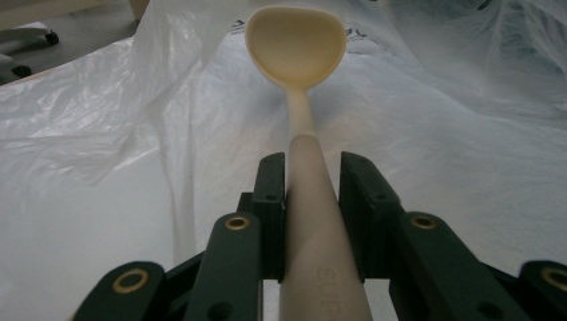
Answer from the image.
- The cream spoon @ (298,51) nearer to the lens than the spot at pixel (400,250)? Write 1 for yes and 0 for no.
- 0
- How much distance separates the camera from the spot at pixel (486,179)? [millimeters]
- 229 millimeters
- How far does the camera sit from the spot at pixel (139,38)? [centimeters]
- 40.7 centimeters
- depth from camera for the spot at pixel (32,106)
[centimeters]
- 27.3 centimeters
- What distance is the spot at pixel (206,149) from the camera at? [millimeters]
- 243 millimeters
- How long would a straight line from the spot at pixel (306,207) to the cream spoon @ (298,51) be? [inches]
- 7.6 inches
